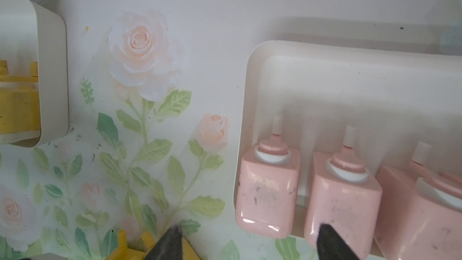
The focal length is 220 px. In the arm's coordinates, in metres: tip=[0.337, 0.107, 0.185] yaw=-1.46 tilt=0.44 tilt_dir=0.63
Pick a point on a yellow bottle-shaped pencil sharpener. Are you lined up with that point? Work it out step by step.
Yellow bottle-shaped pencil sharpener: pixel (5, 112)
Spot straight below the gripper: (276, 161)
Gap right in the picture ~ -0.324 m
Gap up in the picture ~ 0.032 m
Picture right, in the arm's axes = (cos(yaw), sin(yaw)) = (cos(-1.46), sin(-1.46)) = (0.111, -0.994)
Picture up, in the arm's axes = (-sin(yaw), cos(yaw)) = (0.994, 0.111)
Move = gap right * picture right + gap up * picture up = -0.324 * (0.111, -0.994) + 0.032 * (0.994, 0.111) = (-0.004, 0.326) m
Target = tip + move = (0.337, 0.107) + (-0.004, 0.326) = (0.333, 0.433) m
Distance to move = sqrt((-0.004)**2 + 0.326**2) = 0.326 m
Lined up (within 0.02 m)? 0.326 >= 0.02, so no
